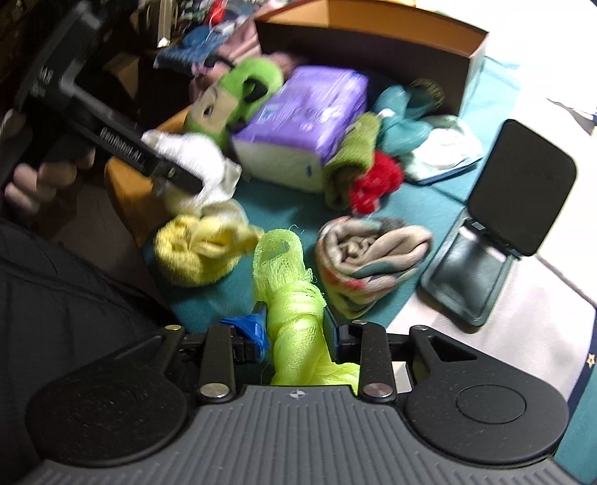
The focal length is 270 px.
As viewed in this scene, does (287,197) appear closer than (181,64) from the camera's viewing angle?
Yes

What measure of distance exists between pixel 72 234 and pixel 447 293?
6.486 feet

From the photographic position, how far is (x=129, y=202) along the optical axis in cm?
30.5

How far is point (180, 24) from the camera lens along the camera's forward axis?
0.750 m

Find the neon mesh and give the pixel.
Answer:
(287, 284)

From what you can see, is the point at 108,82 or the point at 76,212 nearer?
the point at 108,82

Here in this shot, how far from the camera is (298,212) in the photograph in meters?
0.263

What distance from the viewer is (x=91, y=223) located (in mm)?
1386

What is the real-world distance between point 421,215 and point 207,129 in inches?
9.20

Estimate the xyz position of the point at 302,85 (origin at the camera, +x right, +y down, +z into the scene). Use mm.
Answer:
(5, -167, 264)

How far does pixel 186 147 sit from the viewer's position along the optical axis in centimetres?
23.7

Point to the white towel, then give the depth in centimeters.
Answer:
(194, 157), 23.8 centimeters

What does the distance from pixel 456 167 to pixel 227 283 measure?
0.261 m

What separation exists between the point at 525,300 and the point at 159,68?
3.613ft

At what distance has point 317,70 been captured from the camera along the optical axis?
11.18 inches

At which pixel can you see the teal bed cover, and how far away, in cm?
[284, 209], 26.7 cm

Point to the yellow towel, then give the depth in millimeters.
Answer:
(194, 250), 213 millimeters

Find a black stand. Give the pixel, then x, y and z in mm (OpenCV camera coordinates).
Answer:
(519, 179), at (155, -44, 145)

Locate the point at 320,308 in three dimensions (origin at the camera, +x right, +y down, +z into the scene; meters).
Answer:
(0.011, 0.032, 0.131)

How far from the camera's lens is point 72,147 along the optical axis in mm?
157

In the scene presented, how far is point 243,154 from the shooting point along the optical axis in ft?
0.879

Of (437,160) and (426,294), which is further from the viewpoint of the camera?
(437,160)
